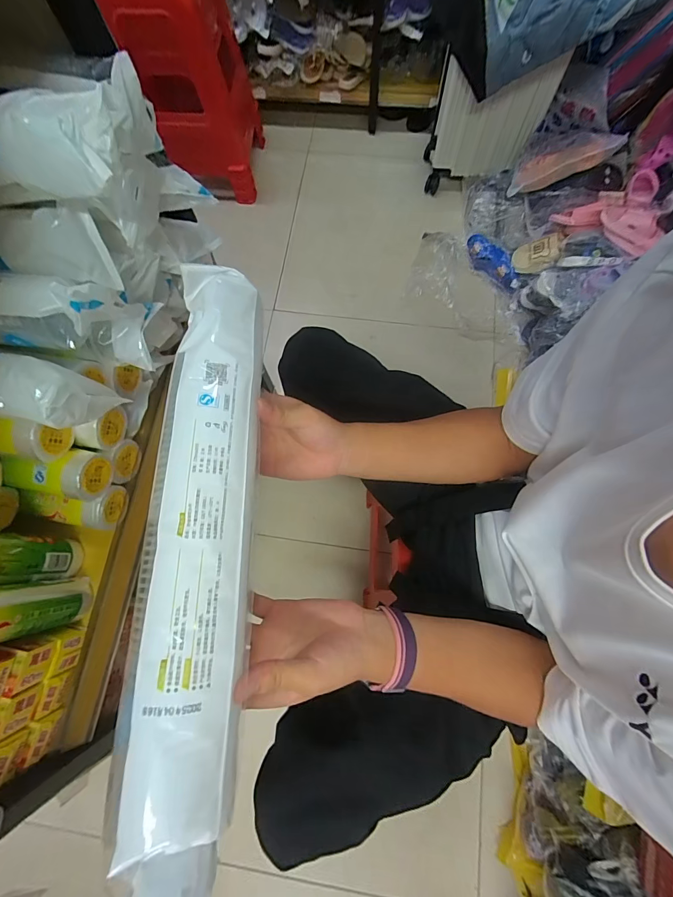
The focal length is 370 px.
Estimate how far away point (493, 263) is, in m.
1.27
